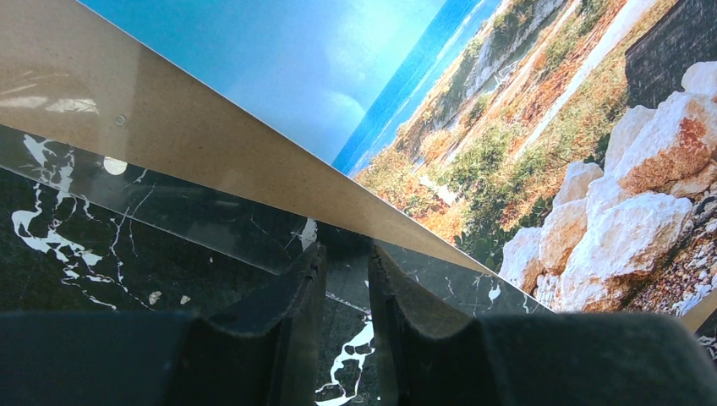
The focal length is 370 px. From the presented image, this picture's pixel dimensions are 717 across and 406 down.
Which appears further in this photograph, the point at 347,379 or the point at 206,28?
the point at 347,379

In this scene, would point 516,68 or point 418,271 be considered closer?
point 516,68

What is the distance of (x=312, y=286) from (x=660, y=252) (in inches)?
6.86

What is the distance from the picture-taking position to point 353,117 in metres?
0.128

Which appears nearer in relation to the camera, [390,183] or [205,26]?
[205,26]

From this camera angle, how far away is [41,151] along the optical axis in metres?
0.121

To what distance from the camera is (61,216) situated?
130 mm

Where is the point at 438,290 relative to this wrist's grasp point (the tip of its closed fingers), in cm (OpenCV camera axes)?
(4.2, 2.1, 1.8)

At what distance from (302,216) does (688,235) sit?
183 mm

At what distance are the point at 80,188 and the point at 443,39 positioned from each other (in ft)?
0.445

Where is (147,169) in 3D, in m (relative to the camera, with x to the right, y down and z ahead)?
(-0.072, -0.013, 0.128)

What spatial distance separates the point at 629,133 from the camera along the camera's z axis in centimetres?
14.6

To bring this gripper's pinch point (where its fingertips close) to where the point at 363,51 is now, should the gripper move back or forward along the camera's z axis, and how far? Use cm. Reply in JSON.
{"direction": "back", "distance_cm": 3.1}

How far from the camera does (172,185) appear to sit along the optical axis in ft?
0.432

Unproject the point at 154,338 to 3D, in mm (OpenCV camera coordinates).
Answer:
(-17, 12, 32)

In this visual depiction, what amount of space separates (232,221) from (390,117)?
7.1 centimetres

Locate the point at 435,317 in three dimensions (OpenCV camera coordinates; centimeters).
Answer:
(1.7, 2.3, 7.5)

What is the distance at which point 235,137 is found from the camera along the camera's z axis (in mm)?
125

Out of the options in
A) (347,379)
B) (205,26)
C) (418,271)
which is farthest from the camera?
(347,379)

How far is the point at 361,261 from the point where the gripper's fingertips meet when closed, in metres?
0.011

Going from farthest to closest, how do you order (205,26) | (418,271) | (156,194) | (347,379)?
(347,379), (418,271), (156,194), (205,26)

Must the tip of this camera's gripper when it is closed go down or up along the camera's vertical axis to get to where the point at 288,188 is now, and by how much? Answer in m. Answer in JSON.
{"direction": "up", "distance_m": 0.025}

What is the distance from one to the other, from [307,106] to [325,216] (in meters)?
0.043

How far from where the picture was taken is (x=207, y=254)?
14.5 centimetres

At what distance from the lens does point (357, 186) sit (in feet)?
0.453

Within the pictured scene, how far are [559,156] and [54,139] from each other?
184mm

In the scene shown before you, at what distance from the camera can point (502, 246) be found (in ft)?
0.523
